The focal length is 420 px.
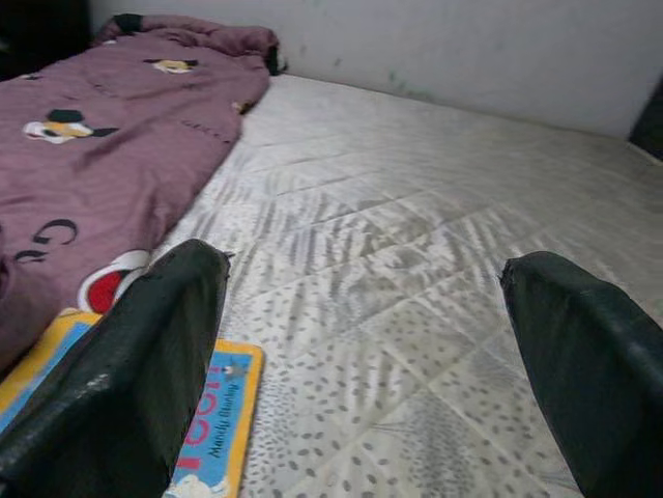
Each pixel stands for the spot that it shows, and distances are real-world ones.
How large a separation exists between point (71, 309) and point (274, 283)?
200 millimetres

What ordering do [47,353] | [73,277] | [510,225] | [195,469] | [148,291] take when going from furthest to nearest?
1. [510,225]
2. [73,277]
3. [47,353]
4. [195,469]
5. [148,291]

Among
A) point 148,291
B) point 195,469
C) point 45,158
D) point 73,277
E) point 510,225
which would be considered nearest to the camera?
point 148,291

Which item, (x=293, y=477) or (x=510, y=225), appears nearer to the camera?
(x=293, y=477)

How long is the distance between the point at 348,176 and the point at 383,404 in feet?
1.57

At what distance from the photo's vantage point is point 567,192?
91.9 centimetres

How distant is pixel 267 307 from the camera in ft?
1.48

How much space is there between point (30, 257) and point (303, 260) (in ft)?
0.95

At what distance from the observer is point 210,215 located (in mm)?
583

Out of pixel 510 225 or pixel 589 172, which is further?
pixel 589 172

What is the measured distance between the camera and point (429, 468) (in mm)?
332

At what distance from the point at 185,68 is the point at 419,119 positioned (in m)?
0.64

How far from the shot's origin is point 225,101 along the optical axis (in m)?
0.91

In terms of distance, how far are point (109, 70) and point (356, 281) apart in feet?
2.71

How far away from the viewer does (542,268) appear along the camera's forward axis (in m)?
0.09

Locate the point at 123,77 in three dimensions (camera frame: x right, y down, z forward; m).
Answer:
(-0.472, -0.376, 0.932)

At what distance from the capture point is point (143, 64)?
3.373ft

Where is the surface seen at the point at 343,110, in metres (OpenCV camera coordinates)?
(0.025, -0.359, 1.117)

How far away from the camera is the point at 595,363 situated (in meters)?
0.07

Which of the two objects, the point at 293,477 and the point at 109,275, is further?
the point at 109,275

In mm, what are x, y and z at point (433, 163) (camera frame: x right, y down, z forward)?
(215, -176, 906)

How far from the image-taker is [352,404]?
1.213ft

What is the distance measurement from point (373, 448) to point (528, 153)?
1.00m
